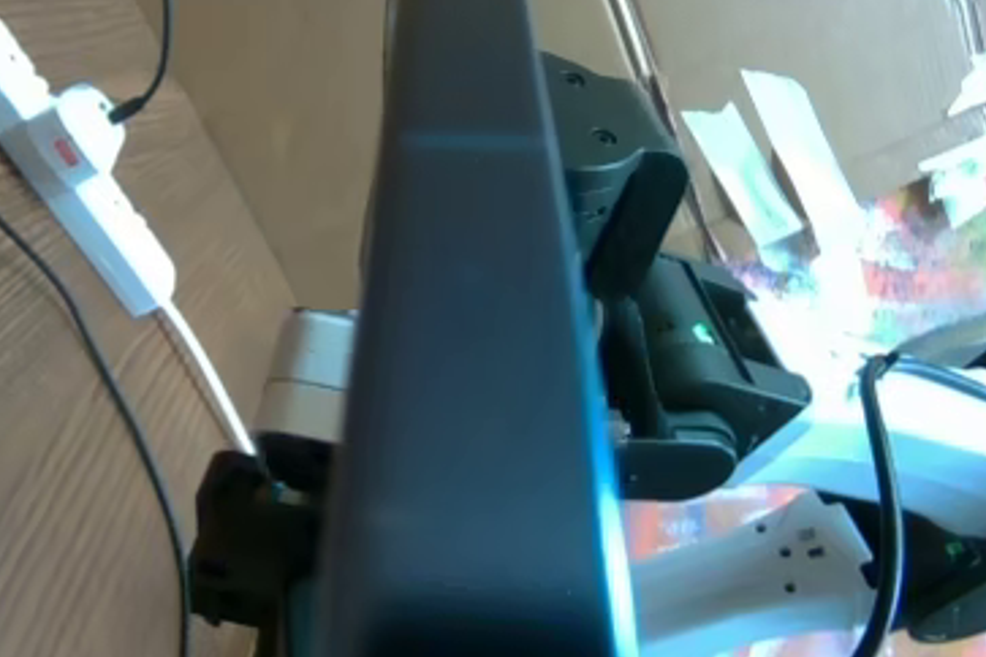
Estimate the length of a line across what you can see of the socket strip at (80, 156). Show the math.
Actual span ≈ 6.7 cm
Endpoints: (34, 191), (121, 126)
Span in pixels = √((121 − 34)² + (191 − 126)²) = 109 px
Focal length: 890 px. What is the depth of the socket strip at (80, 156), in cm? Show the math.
Distance = focal length × actual span / span in pixels = 890 × 6.7 / 109 = 54.7 cm
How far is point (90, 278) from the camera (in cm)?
57.4
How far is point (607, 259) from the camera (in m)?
0.247
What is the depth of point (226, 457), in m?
0.216
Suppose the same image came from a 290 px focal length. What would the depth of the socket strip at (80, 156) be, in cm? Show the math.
Distance = focal length × actual span / span in pixels = 290 × 6.7 / 109 = 17.8 cm
